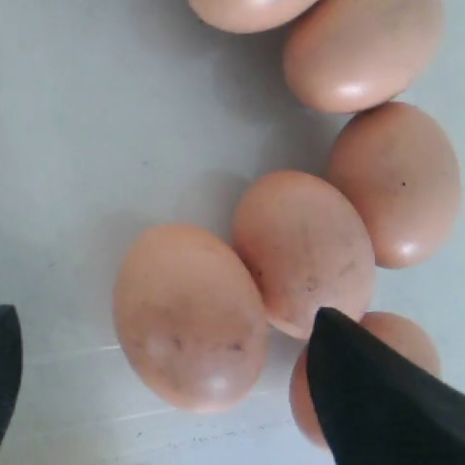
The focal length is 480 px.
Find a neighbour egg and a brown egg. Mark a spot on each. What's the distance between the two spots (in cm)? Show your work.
Neighbour egg: at (191, 326), depth ≈ 12.0 cm
Brown egg: at (355, 52), depth ≈ 13.6 cm
Offset across the image ≈ 8.8 cm
Depth offset = 13.6 - 12.0 = 1.6 cm
Straight-line distance = √(offset across the image² + depth offset²) = √(8.8² + 1.6²) = 8.9 cm
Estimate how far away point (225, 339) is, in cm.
12.2
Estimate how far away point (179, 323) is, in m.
0.12
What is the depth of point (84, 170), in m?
0.15
